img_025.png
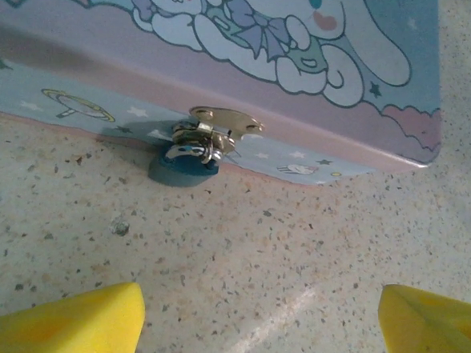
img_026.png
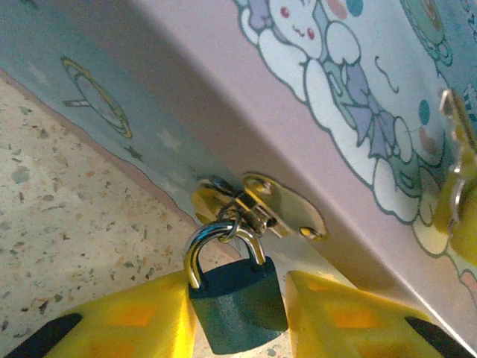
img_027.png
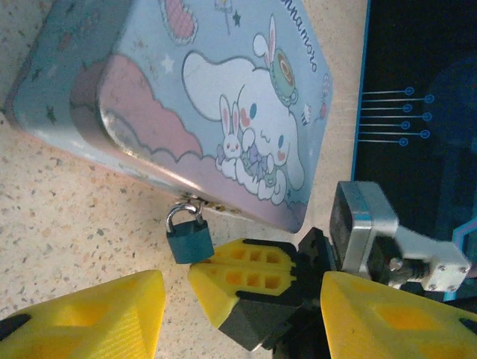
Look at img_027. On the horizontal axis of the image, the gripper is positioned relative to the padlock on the right.
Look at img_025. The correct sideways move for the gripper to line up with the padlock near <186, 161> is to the left.
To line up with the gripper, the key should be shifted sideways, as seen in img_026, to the left.
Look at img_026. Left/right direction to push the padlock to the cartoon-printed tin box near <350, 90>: right.
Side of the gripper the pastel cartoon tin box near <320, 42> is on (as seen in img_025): right
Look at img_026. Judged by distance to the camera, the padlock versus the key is farther.
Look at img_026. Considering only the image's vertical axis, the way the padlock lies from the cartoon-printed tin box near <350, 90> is down.
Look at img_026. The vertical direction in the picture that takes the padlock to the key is up.
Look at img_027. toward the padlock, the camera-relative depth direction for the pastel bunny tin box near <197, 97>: farther
